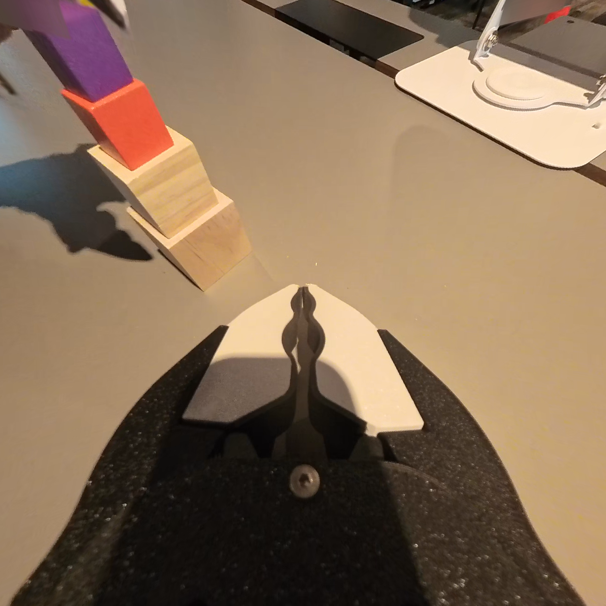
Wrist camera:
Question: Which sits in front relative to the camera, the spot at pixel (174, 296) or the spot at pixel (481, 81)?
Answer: the spot at pixel (174, 296)

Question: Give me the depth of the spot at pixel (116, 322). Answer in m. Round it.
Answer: ~0.18 meters

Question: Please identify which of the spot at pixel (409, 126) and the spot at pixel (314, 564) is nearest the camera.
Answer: the spot at pixel (314, 564)

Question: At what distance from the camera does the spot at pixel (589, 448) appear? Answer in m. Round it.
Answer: ~0.13 meters

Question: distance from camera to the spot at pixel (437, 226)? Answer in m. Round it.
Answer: ~0.21 meters

